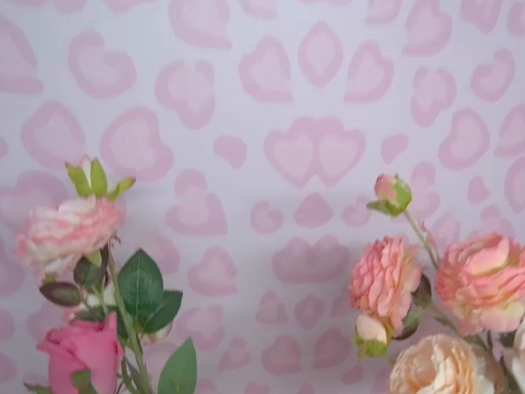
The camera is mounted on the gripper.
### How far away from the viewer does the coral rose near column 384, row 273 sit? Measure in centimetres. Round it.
34 cm from the camera.

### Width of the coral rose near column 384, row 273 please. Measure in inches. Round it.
2 in or so.

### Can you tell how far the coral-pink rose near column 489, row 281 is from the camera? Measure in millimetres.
The depth is 300 mm.

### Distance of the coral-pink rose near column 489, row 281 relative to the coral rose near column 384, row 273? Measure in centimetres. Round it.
8 cm

